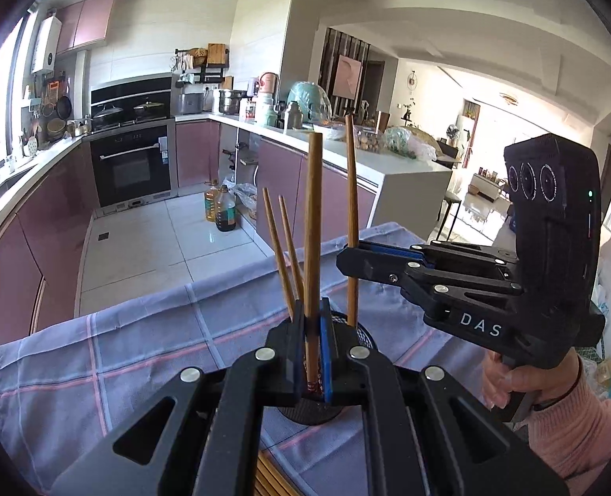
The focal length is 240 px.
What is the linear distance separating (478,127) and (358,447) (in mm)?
6377

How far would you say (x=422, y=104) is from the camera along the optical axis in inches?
154.68

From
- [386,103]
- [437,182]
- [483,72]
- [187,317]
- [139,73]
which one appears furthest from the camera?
[386,103]

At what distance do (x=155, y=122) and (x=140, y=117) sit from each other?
207 mm

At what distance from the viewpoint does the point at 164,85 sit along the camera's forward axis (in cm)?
167.3

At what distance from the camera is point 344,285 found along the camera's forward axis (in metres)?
0.373

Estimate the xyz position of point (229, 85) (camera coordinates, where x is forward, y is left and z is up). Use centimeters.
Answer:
(202.7, 80.2, 168.1)

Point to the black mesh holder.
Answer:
(320, 413)

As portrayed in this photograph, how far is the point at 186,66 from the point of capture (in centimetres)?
173.2

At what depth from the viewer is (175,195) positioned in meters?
2.053

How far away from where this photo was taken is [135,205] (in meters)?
1.825

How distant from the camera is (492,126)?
3.809 metres

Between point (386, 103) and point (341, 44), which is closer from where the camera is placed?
point (341, 44)

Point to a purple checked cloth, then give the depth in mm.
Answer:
(130, 344), 227 mm

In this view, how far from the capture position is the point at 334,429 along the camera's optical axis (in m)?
0.198

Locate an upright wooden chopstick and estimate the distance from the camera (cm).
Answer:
[313,226], 10.7 cm

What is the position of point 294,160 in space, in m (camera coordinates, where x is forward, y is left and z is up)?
(1.032, 0.052, 0.387)

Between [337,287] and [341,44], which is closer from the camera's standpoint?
[337,287]

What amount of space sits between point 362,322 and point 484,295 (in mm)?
244

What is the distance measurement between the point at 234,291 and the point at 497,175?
210.65 inches
